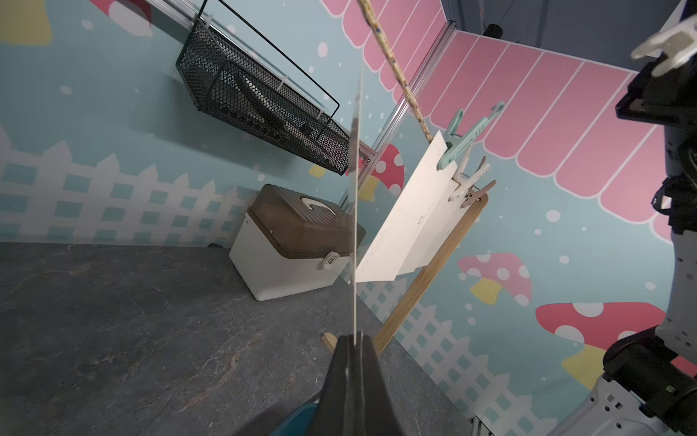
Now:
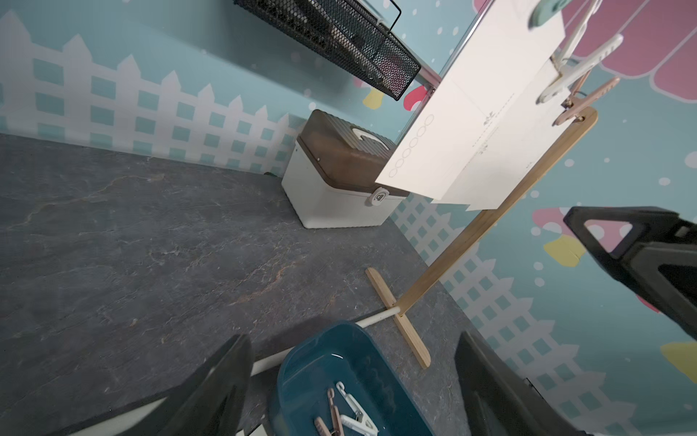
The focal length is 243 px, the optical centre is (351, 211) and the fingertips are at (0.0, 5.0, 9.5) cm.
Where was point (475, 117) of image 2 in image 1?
[412, 222]
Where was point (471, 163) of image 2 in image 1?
[412, 248]
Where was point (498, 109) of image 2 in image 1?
[426, 213]
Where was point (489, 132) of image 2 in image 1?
[422, 227]
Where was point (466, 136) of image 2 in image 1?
[407, 233]
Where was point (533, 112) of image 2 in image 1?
[447, 206]
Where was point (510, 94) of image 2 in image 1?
[431, 203]
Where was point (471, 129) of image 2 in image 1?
[411, 229]
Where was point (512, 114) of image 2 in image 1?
[434, 212]
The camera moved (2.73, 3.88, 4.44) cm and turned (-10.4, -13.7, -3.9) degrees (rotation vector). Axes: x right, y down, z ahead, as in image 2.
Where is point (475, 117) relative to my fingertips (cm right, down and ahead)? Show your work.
Match in image 1: (412, 222)
Lens distortion: small, but non-square pixels can throw off triangulation
Depth by eye ≈ 18.5 cm
Right of the camera ≈ 9.4 cm
Down from the camera ≈ -6.7 cm
Offset = (right, down, depth) − fingertips = (9.4, -6.7, 18.5) − (0.0, 5.0, 9.5) = (9.4, -11.7, 9.0) cm
Between the fingers? no
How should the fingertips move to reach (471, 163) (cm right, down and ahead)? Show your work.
Match in image 1: (412, 248)
Lens distortion: small, but non-square pixels can throw off triangulation
Depth by eye ≈ 22.8 cm
Right of the camera ≈ 11.2 cm
Down from the camera ≈ -4.2 cm
Offset = (right, down, depth) − fingertips = (11.2, -4.2, 22.8) − (0.0, 5.0, 9.5) = (11.2, -9.2, 13.3) cm
Between the fingers? no
